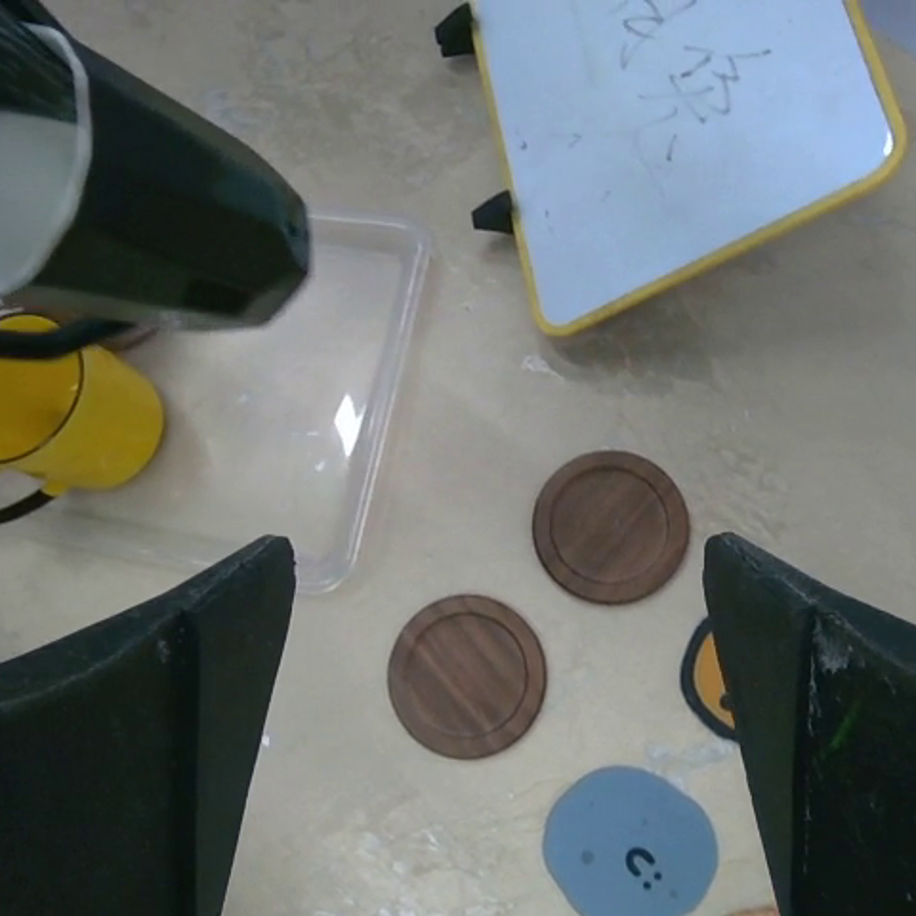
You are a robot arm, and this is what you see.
Looking at the image, the blue-grey coaster at (628, 848) is positioned relative to the dark brown coaster at (466, 663) in this vertical direction: down.
Side of the dark brown coaster at (466, 663) the gripper is on (as seen in the image): right
With the blue-grey coaster at (628, 848) as the reference, the dark brown coaster at (466, 663) lies to the left in the picture.
